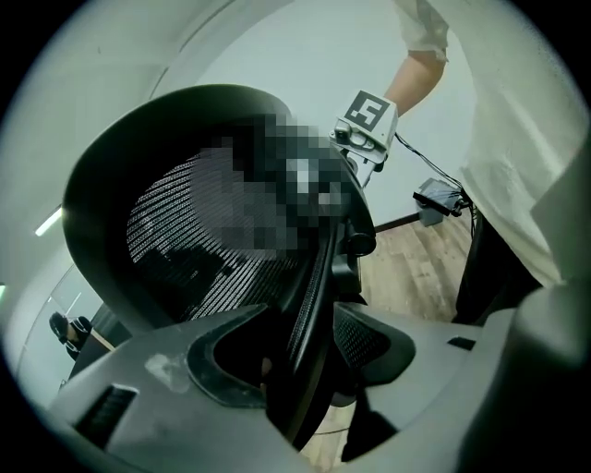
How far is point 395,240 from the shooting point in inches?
48.57

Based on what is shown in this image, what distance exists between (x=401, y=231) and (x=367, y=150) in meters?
1.441

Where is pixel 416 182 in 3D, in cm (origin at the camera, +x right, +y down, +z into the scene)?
(108.5, -48.9, 100.9)

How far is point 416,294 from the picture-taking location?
773 mm

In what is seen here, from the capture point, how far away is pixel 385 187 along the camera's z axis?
1135 mm

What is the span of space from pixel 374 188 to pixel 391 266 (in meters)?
0.724

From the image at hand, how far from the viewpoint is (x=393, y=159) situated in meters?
0.960

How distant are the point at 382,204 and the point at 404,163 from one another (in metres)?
0.437

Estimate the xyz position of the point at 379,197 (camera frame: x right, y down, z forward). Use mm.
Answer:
(786, -372, 1217)

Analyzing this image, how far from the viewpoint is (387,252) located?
1.189 meters

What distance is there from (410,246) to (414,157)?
0.789m

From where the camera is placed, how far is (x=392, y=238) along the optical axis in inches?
49.85

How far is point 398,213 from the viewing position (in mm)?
1253

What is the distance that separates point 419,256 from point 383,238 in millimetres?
427

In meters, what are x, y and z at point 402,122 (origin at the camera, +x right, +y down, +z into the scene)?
(0.815, -0.887, 0.753)

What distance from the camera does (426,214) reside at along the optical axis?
1.060 meters

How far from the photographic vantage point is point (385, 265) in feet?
3.612
